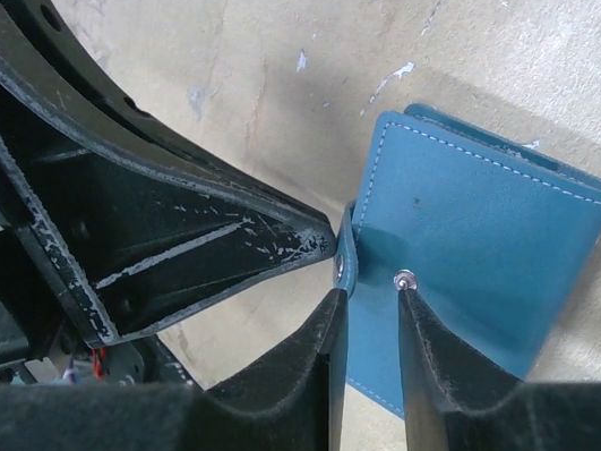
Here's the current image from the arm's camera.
Please determine whether pixel (337, 87) is closer to the camera than pixel (462, 266). (yes/no) Answer: no
Report the depth value at pixel (154, 354). Give it in centimetres. No need to be exact. Spell it out. Answer: thirty-seven centimetres
is pixel (515, 109) closer than 30 centimetres to the camera
(yes/no) Answer: yes
What's the distance from my viewpoint to pixel (435, 113)? Give it in centimetres. No need to be exact. Spell it out. Answer: seventeen centimetres
